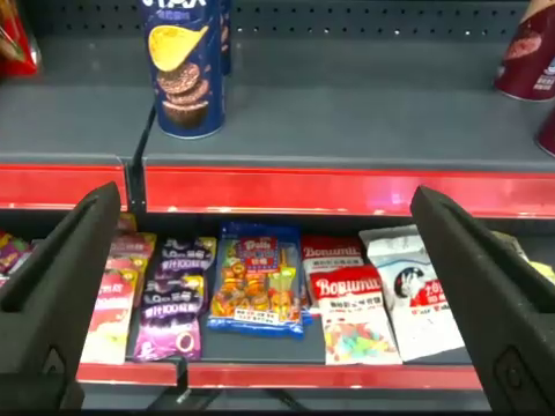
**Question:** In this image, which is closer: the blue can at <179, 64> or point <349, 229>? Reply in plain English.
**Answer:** That would be the blue can at <179, 64>.

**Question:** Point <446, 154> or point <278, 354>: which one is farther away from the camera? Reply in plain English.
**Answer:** Point <278, 354> is more distant.

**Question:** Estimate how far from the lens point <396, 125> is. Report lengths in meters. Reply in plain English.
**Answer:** About 0.384 m from the camera.

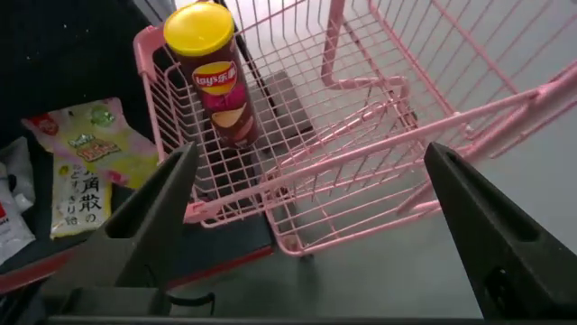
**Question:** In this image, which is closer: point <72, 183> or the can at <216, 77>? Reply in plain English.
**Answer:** That would be the can at <216, 77>.

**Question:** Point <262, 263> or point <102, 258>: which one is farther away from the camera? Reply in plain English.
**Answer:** Point <262, 263> is more distant.

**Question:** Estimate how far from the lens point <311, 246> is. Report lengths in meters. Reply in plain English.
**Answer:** About 0.946 m from the camera.

